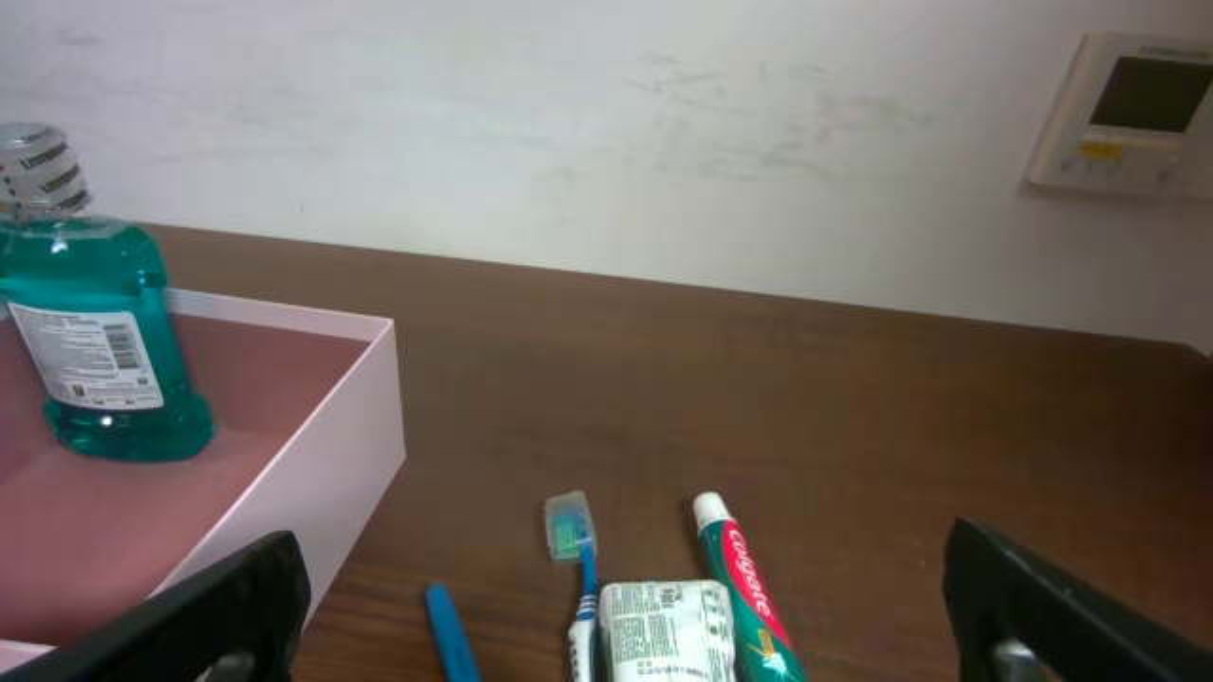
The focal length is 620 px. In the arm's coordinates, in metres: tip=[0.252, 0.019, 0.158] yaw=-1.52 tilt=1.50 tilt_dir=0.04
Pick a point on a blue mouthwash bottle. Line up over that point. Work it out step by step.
Blue mouthwash bottle: pixel (82, 266)
Going straight down, the gripper lands: below the picture
Gap right in the picture ≈ -0.232 m
Gap up in the picture ≈ 0.190 m
Picture right, in the arm's axes = (cos(yaw), sin(yaw)) = (cos(-1.52), sin(-1.52)) = (0.051, -0.999)
Picture up, in the arm's axes = (-sin(yaw), cos(yaw)) = (0.999, 0.051)
Move = gap right * picture right + gap up * picture up = -0.232 * (0.051, -0.999) + 0.190 * (0.999, 0.051) = (0.178, 0.241) m
Goal = tip + move = (0.252, 0.019) + (0.178, 0.241) = (0.430, 0.260) m
Length of the move = sqrt(0.178^2 + 0.241^2) = 0.300 m
Lined up before the move (within 0.02 m)? 0.300 >= 0.02, so no
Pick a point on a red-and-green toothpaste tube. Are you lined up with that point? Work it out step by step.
Red-and-green toothpaste tube: pixel (764, 646)
Going straight down, the gripper lands: below the picture
Gap right in the picture ≈ 0.083 m
Gap up in the picture ≈ 0.096 m
Picture right, in the arm's axes = (cos(yaw), sin(yaw)) = (cos(-1.52), sin(-1.52)) = (0.051, -0.999)
Picture up, in the arm's axes = (-sin(yaw), cos(yaw)) = (0.999, 0.051)
Move = gap right * picture right + gap up * picture up = 0.083 * (0.051, -0.999) + 0.096 * (0.999, 0.051) = (0.100, -0.078) m
Goal = tip + move = (0.252, 0.019) + (0.100, -0.078) = (0.352, -0.059) m
Length of the move = sqrt(0.100^2 + (-0.078)^2) = 0.127 m
Lined up (within 0.02 m)? 0.127 >= 0.02, so no
